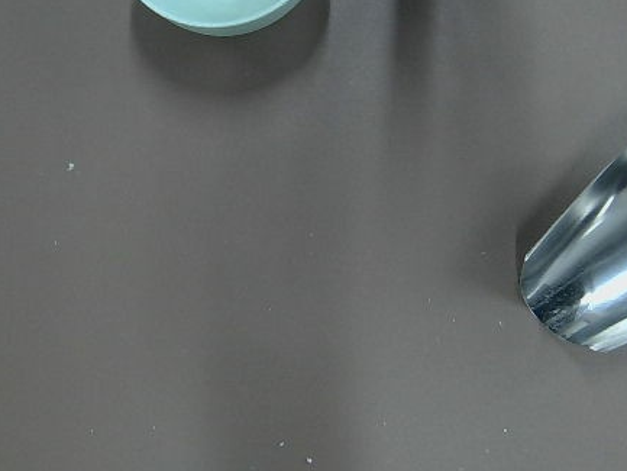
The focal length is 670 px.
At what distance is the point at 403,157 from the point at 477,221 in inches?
2.38

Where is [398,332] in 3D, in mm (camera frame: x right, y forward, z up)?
(52, 418, -60)

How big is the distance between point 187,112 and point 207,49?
4.5cm

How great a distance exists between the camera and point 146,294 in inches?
17.03

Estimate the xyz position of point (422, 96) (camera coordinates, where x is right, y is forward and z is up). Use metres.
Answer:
(0.069, 0.432, 0.089)

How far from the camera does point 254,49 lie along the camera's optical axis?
1.457 ft

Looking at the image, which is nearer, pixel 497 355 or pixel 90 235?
pixel 497 355

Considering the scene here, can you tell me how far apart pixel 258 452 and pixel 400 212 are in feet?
0.57

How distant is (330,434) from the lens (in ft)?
1.36

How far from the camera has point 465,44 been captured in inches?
17.05

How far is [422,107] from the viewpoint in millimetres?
431

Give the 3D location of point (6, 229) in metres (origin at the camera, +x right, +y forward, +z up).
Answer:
(-0.209, 0.445, 0.004)

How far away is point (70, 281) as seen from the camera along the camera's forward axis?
438 mm

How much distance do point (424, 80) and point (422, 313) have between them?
0.486ft

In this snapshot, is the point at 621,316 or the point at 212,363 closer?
the point at 621,316

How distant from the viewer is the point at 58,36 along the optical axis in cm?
45.7

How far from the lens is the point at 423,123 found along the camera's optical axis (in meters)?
0.43

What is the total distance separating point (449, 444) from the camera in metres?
0.41

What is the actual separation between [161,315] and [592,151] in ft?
0.95

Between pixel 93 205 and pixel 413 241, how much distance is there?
0.696ft

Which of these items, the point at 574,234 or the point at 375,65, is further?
the point at 375,65
